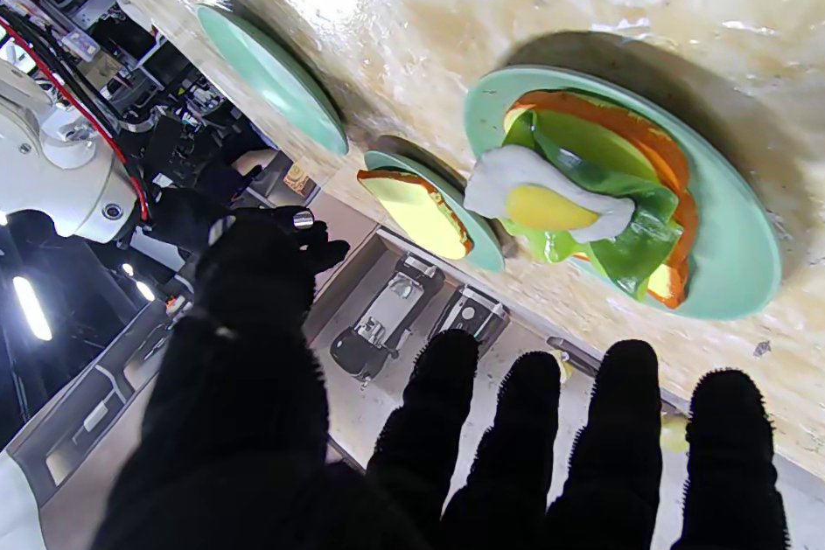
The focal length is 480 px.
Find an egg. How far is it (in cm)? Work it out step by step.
Location: (543, 203)
Endpoints: (472, 173), (632, 216)
Size in the image = √((632 - 472)² + (216 - 173)²) = 166 px
Physical size ≈ 7.7 cm
Depth = focal length × physical size / size in the image = 480 × 7.7 / 166 = 22.3 cm
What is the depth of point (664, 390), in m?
0.540
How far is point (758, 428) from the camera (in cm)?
12.2
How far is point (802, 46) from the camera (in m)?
0.135
